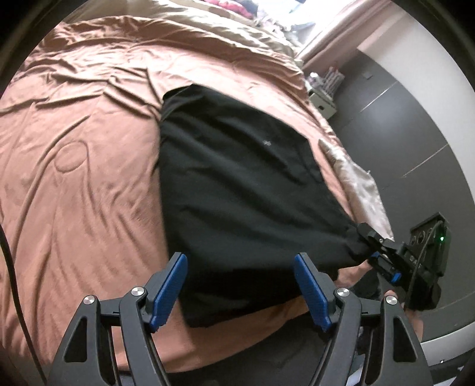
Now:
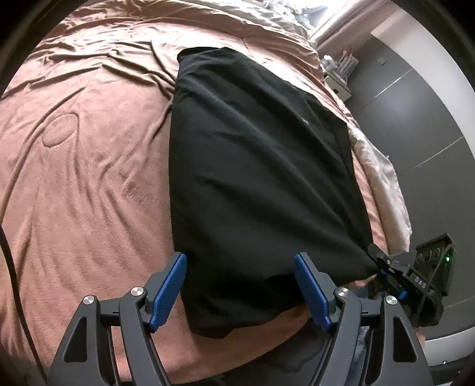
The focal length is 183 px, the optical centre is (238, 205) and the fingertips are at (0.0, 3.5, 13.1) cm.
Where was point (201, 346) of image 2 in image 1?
[195, 339]
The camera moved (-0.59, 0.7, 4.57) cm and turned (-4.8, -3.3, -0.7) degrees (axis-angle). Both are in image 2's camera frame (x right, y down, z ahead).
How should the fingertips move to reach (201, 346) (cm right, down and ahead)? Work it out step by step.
Match in image 1: (195, 339)
Lens distortion: large, but it has little effect on this depth
Corrected for the turn = (195, 339) rotated by (4.8, 3.3, 0.7) degrees = (207, 315)
Disparity in y = 315 − 346 = -31 px
Pixels from centre = 315 − 205 = 110 px
Depth = (focal length × move down − pixels from centre × move ahead) / disparity = (183 × 0.7 − 110 × 4.57) / (-31) = (128.1 − 502.7) / (-31) = -374.6 / (-31) = 12.1 cm
Right of the camera ≈ -3.2 cm
Down from the camera ≈ 12.2 cm
From the fingertips = (right, down, depth) − fingertips = (-3.2, 12.2, 12.1) − (0.0, 3.5, 13.1) = (-3.2, 8.7, -1.0) cm
Between the fingers? no
